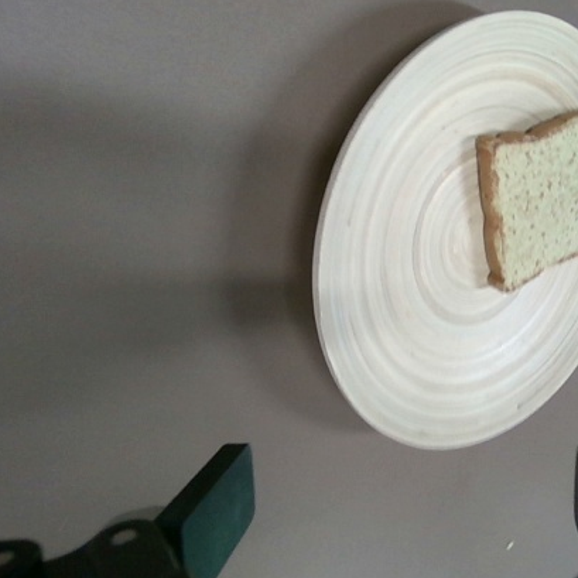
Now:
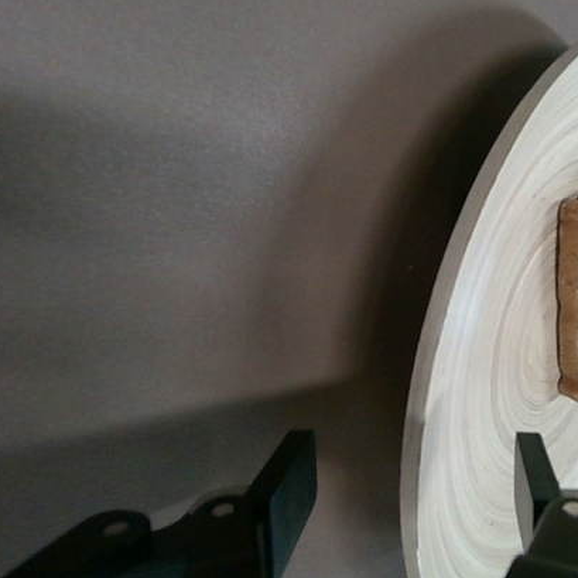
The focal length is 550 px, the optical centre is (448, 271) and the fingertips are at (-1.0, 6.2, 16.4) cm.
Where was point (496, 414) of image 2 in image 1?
[420, 282]
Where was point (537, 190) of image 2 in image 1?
[445, 123]
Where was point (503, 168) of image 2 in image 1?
[382, 101]
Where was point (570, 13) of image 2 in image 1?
out of view
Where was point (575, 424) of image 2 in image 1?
[507, 313]
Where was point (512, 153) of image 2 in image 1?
[390, 90]
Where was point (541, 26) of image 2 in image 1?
[467, 10]
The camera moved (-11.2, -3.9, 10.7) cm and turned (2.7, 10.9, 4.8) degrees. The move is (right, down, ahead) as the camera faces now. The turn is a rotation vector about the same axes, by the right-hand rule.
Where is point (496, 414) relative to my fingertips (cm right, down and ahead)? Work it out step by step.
Same point in image 1: (420, 282)
Lens distortion: small
With the camera's turn undone = (420, 282) rotated by (-2.7, -10.9, -4.8) degrees = (315, 316)
Disparity in x = 315 − 496 = -181 px
Pixels from centre = 315 − 448 = -133 px
Depth = (focal length × move right − pixels from centre × move ahead) ÷ disparity = (550 × (-11.2) − (-133) × 10.7) ÷ (-181) = (-6160 − (-1423.1)) ÷ (-181) = -4736.9 ÷ (-181) = 26.2 cm
Right of the camera = (x − centre x) × depth ÷ focal length = (496 − 448) × 26.2 ÷ 550 = 2.3 cm
Down from the camera = (y − centre y) × depth ÷ focal length = (414 − 271) × 26.2 ÷ 550 = 6.8 cm
From the fingertips = (right, down, depth) − fingertips = (2.3, 6.8, 26.2) − (-1.0, 6.2, 16.4) = (3.3, 0.6, 9.8) cm
Is that point where the fingertips would close? no
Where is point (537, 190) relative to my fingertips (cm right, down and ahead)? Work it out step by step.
Same point in image 1: (445, 123)
Lens distortion: small
With the camera's turn undone = (445, 123) rotated by (-2.7, -10.9, -4.8) degrees = (328, 153)
Disparity in x = 328 − 537 = -209 px
Pixels from centre = 328 − 448 = -120 px
Depth = (focal length × move right − pixels from centre × move ahead) ÷ disparity = (550 × (-11.2) − (-120) × 10.7) ÷ (-209) = (-6160 − (-1284)) ÷ (-209) = -4876 ÷ (-209) = 23.3 cm
Right of the camera = (x − centre x) × depth ÷ focal length = (537 − 448) × 23.3 ÷ 550 = 3.8 cm
Down from the camera = (y − centre y) × depth ÷ focal length = (190 − 271) × 23.3 ÷ 550 = -3.4 cm
From the fingertips = (right, down, depth) − fingertips = (3.8, -3.4, 23.3) − (-1.0, 6.2, 16.4) = (4.8, -9.6, 6.9) cm
Is that point where the fingertips would close? no
